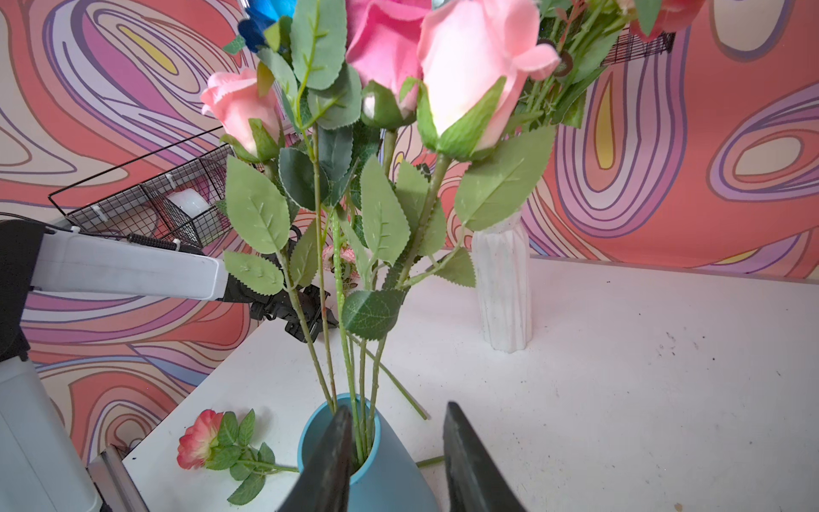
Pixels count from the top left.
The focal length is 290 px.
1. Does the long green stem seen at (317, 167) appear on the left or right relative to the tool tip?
left
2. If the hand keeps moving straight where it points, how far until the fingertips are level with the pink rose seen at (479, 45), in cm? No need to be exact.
7 cm
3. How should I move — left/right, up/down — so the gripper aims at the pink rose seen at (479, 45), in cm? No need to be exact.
right: 3 cm, up: 11 cm
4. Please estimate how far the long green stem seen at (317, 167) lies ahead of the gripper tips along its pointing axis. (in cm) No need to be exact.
12 cm
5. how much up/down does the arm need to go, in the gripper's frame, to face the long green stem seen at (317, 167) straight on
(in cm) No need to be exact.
up: 5 cm
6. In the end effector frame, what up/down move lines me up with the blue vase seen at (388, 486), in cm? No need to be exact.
down: 17 cm
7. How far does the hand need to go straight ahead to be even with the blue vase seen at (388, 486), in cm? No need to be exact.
7 cm
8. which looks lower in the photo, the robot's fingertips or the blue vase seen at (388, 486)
the blue vase seen at (388, 486)
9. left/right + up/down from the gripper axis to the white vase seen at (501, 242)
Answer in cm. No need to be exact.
right: 14 cm, down: 7 cm
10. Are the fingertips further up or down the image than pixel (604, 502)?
up
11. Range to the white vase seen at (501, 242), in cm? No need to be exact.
39 cm
